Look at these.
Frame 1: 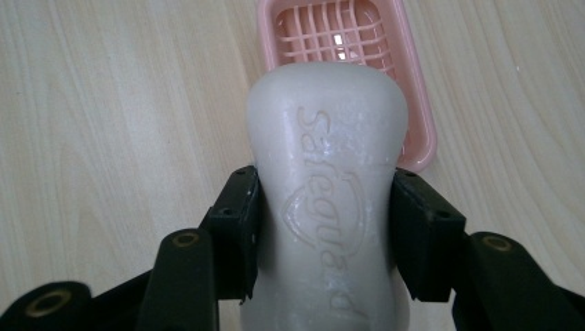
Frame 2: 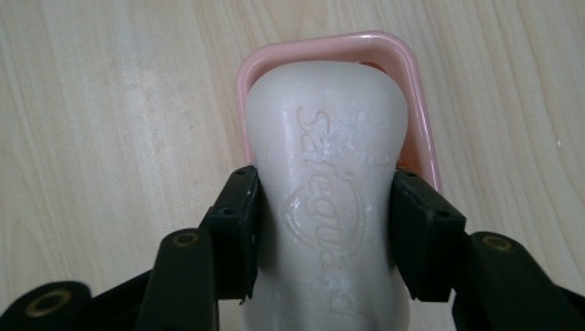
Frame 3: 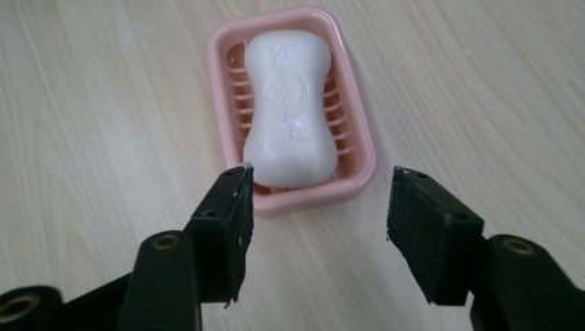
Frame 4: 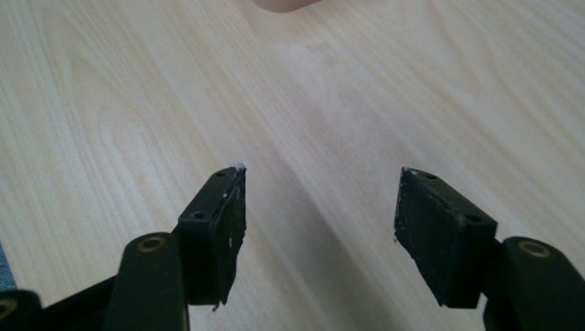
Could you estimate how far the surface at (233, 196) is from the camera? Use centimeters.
approx. 8.4 cm
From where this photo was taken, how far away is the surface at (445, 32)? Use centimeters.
approx. 16.7 cm
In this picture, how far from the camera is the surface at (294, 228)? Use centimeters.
approx. 14.3 cm
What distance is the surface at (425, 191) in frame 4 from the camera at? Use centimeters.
approx. 8.2 cm
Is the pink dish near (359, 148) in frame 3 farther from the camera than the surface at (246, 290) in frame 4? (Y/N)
Y
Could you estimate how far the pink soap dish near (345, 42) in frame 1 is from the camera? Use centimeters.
approx. 18.0 cm
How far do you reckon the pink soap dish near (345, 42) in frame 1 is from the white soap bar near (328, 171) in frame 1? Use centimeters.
approx. 13.5 cm
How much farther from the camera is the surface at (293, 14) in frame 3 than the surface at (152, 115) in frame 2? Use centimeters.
2.6 cm
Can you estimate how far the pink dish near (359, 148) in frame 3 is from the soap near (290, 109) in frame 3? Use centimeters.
approx. 4.8 cm
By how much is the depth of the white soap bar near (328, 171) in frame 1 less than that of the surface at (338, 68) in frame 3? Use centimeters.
12.0 cm
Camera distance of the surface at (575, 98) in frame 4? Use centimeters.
approx. 15.6 cm
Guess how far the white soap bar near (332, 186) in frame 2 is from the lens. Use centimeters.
approx. 7.1 cm
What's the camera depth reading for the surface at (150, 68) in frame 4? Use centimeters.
approx. 16.6 cm
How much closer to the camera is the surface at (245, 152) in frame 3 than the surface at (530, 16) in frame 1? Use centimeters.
4.0 cm
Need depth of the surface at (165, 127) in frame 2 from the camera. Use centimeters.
approx. 16.4 cm
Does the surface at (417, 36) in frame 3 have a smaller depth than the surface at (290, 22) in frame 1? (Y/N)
N
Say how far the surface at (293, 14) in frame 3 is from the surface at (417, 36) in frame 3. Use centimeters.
approx. 9.6 cm
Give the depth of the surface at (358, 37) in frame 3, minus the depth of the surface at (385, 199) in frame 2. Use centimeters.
14.2 cm
